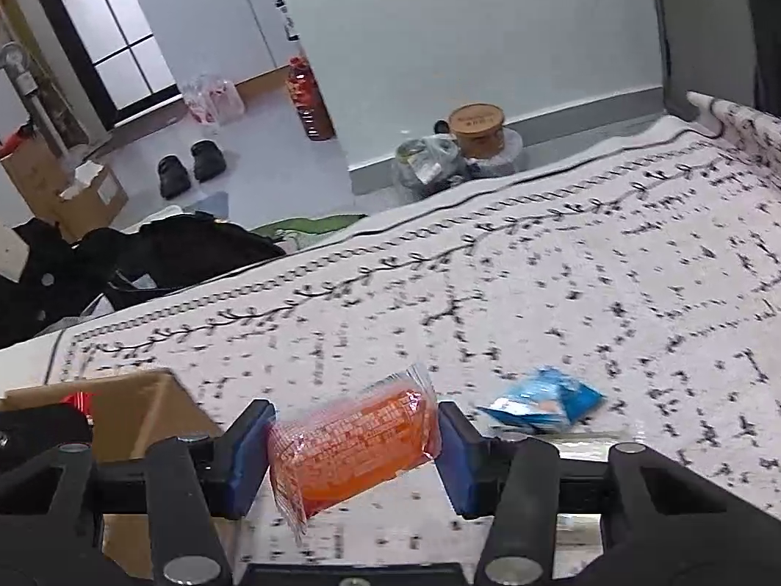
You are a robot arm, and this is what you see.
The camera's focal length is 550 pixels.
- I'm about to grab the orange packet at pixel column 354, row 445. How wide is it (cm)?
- 2.2 centimeters
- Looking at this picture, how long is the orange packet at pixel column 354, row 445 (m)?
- 0.043 meters
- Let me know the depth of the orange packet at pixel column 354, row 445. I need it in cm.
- 11.8 centimeters
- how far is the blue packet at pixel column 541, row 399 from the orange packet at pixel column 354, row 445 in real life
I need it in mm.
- 173 millimeters
